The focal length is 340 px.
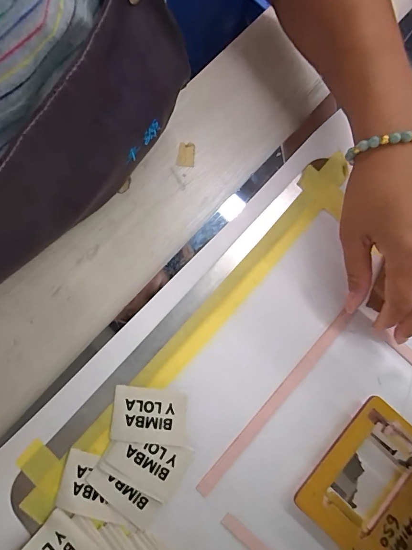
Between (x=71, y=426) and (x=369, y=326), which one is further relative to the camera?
(x=369, y=326)

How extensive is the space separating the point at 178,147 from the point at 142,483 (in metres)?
0.298

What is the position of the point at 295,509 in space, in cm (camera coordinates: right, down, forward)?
(7.1, 18.7, 27.0)

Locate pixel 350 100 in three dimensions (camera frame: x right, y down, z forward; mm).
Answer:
(114, -138, 281)

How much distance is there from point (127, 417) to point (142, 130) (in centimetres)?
21.9

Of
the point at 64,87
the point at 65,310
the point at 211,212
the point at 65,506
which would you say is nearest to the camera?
the point at 64,87

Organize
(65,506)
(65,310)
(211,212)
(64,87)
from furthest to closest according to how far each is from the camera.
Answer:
(211,212) > (65,310) > (65,506) > (64,87)

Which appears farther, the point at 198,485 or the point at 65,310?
the point at 65,310

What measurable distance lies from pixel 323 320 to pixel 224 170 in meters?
0.170

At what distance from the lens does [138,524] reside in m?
0.251

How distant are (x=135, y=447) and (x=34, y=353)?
0.389 feet

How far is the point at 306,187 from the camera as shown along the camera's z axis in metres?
0.327

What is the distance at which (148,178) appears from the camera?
331 millimetres

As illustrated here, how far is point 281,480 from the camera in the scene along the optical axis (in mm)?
274

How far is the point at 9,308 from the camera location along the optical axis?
29.2cm

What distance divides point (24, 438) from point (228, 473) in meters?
0.165

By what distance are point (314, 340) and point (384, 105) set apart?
0.185m

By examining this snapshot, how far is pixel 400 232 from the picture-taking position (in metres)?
0.235

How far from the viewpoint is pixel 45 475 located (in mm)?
252

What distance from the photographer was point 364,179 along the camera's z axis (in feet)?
0.850

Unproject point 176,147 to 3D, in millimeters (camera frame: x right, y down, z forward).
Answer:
(-30, -127, 339)

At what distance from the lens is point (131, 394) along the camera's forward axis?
26.8 centimetres

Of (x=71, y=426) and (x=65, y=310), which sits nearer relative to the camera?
(x=71, y=426)
